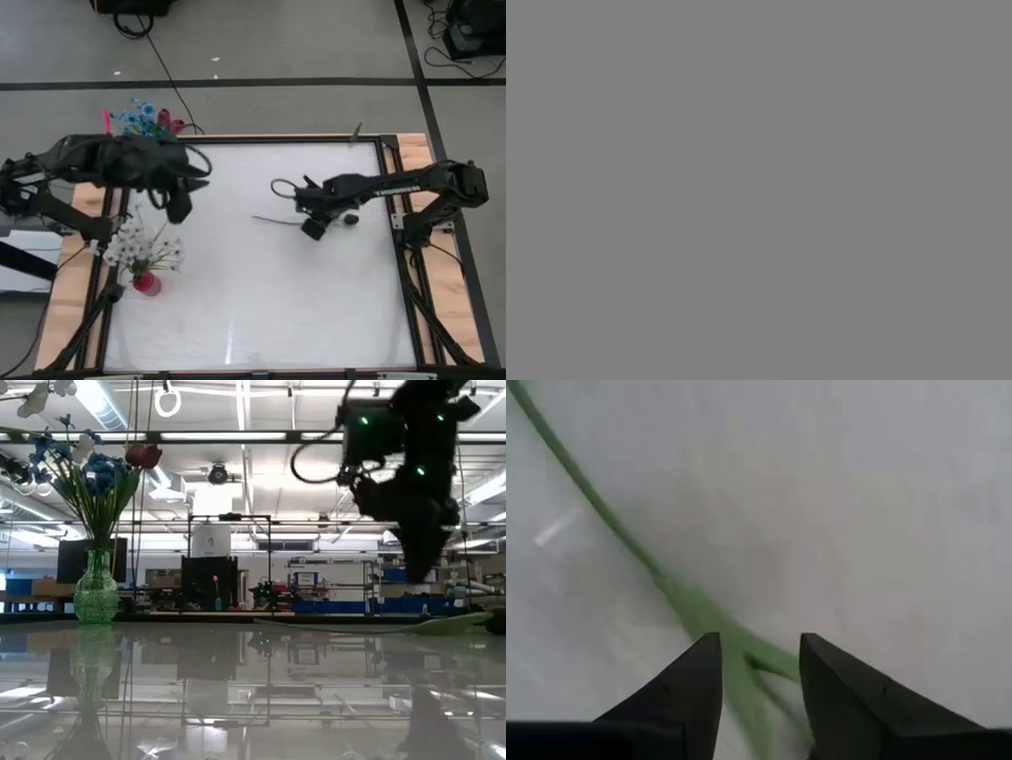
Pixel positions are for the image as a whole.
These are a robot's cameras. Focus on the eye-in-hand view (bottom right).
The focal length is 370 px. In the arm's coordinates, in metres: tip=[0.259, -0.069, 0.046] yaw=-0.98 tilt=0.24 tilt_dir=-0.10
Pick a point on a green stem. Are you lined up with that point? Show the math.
Green stem: at (608, 520)
Where the gripper would land: (732, 603)
Gap right in the picture ≈ -0.052 m
Gap up in the picture ≈ 0.037 m
Picture right, in the arm's axes = (cos(yaw), sin(yaw)) = (cos(-0.98), sin(-0.98)) = (0.557, -0.830)
Picture up, in the arm's axes = (-sin(yaw), cos(yaw)) = (0.830, 0.557)
Move = gap right × picture right + gap up × picture up = -0.052 × (0.557, -0.830) + 0.037 × (0.830, 0.557) = (0.002, 0.064) m
New position = tip + move = (0.259, -0.069) + (0.002, 0.064) = (0.261, -0.005) m
Distance to move = √(0.002² + 0.064²) = 0.064 m
Lined up (within 0.02 m)? 0.064 ≥ 0.02, so no
